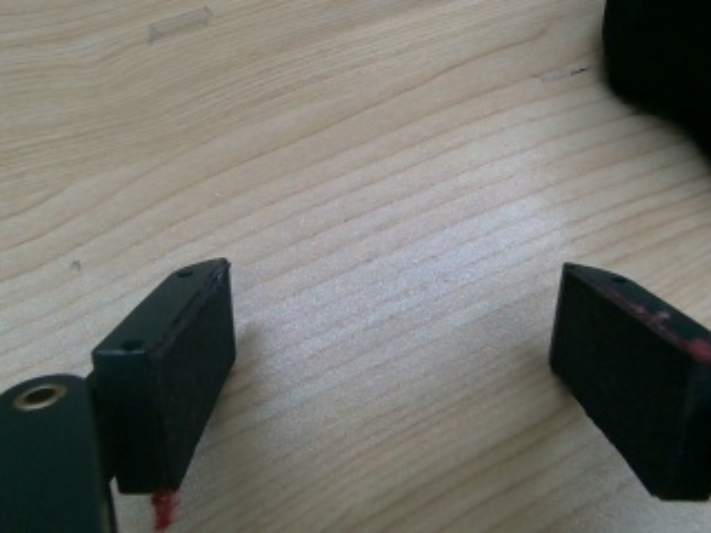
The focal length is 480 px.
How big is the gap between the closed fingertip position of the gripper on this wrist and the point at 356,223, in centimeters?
2.3

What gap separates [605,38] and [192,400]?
15.6cm

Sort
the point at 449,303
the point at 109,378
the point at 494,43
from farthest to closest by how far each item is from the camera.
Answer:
the point at 494,43, the point at 449,303, the point at 109,378

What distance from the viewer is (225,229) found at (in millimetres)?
122

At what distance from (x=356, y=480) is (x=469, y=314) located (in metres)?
0.04

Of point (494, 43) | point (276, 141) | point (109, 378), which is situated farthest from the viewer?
point (494, 43)

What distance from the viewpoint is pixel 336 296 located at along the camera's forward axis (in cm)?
11.5

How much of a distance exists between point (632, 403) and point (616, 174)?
0.08m

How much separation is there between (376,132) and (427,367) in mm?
69

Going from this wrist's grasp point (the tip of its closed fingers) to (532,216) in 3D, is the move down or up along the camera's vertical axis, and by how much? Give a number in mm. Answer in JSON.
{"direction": "up", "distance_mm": 21}

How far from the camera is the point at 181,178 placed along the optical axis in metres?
0.13

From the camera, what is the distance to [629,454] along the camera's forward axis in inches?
2.90

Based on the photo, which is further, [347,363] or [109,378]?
[347,363]

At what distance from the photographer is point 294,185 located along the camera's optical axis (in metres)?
0.13

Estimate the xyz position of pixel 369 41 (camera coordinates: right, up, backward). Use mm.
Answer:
(5, 74, -157)

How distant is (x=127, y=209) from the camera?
124 mm

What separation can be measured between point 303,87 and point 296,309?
7.3 cm

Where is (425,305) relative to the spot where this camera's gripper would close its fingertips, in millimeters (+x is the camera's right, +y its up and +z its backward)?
(9, -2, -1)

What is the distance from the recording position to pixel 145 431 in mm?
64

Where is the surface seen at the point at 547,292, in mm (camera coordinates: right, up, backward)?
(46, -6, -116)

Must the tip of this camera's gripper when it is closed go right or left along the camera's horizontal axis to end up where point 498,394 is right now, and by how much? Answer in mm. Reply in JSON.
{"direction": "right", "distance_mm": 23}

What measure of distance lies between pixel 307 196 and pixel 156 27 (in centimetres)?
8.7

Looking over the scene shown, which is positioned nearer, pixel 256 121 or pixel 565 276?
pixel 565 276

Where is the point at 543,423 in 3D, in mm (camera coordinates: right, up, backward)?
(40, -33, -102)

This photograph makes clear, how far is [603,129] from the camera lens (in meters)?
0.14

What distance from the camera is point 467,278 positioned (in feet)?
0.39
